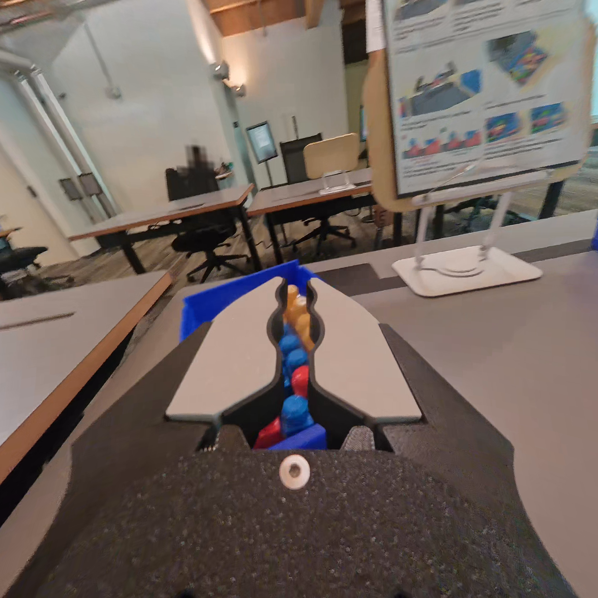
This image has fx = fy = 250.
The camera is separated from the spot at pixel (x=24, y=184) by 374 centimetres.
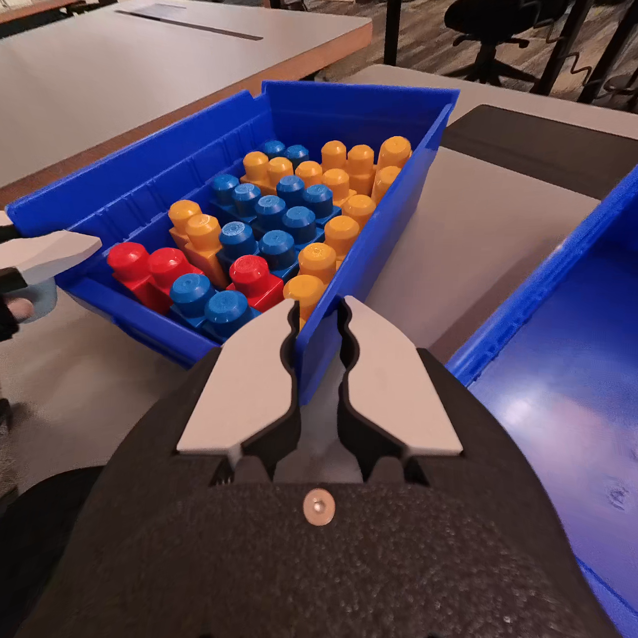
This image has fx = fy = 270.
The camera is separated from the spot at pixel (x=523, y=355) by 20 centimetres.
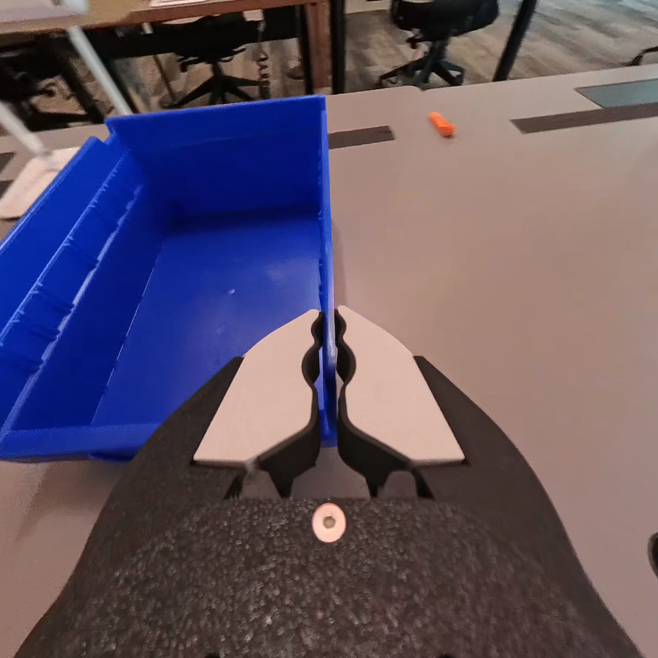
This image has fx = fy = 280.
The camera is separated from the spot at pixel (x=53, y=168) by 41 centimetres.
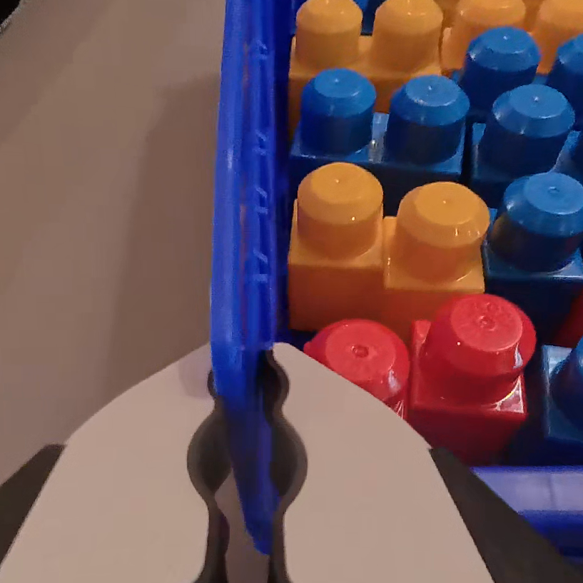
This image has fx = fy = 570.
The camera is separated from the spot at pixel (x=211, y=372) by 11 centimetres.
